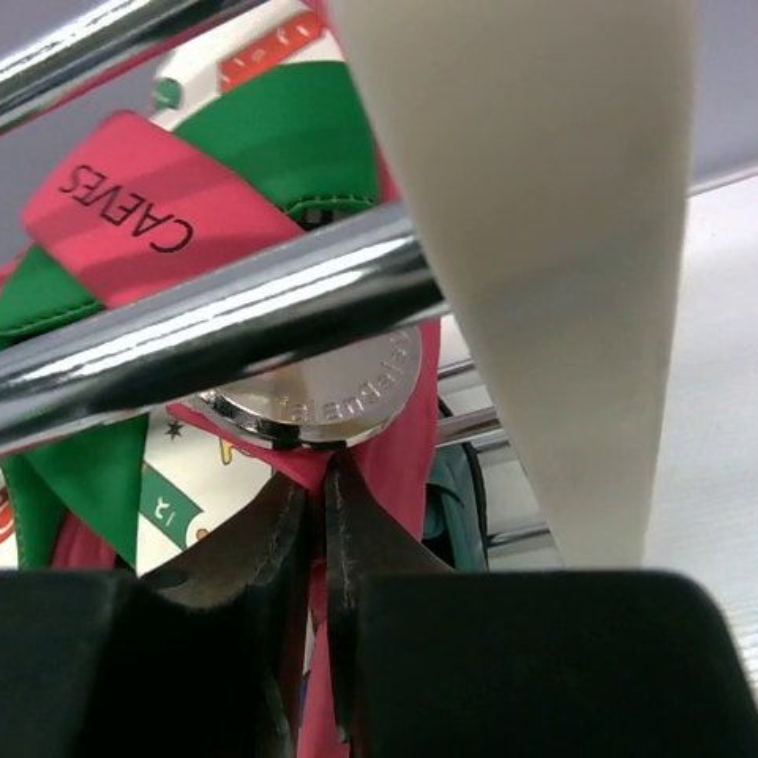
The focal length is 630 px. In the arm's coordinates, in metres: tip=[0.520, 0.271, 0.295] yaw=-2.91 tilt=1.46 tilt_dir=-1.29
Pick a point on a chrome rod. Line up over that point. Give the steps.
Chrome rod: pixel (123, 32)
Going straight down, the gripper lands at: (518, 645)
Gap right in the picture ≈ 0.012 m (measured parallel to the ground, though from here the point appears left of the landing spot)
Gap up in the picture ≈ 0.025 m
Picture right, in the arm's axes = (cos(yaw), sin(yaw)) = (cos(-2.91), sin(-2.91)) = (-0.973, -0.230)
Picture up, in the arm's axes = (-sin(yaw), cos(yaw)) = (0.230, -0.973)
Move = gap right × picture right + gap up × picture up = 0.012 × (-0.973, -0.230) + 0.025 × (0.230, -0.973) = (-0.006, -0.027) m
Goal = tip + move = (0.520, 0.271) + (-0.006, -0.027) = (0.514, 0.244) m
Distance to move = √((-0.006)² + (-0.027)²) = 0.028 m
Lined up before the move (within 0.02 m)? 0.028 ≥ 0.02, so no
